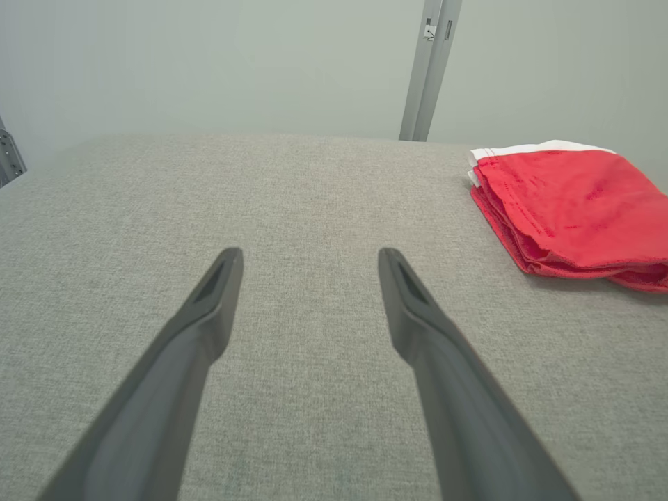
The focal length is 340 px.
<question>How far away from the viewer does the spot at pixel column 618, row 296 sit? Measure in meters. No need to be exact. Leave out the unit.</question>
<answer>0.25</answer>
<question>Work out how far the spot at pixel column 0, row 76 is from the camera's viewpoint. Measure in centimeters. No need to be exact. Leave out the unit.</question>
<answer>59</answer>
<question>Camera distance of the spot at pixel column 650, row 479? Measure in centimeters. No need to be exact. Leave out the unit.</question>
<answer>17</answer>
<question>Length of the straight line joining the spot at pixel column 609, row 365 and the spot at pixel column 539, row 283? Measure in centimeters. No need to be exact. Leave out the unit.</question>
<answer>6</answer>
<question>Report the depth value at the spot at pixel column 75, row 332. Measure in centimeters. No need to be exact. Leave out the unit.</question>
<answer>18</answer>
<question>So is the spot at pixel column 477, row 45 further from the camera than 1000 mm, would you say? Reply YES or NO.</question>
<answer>NO</answer>
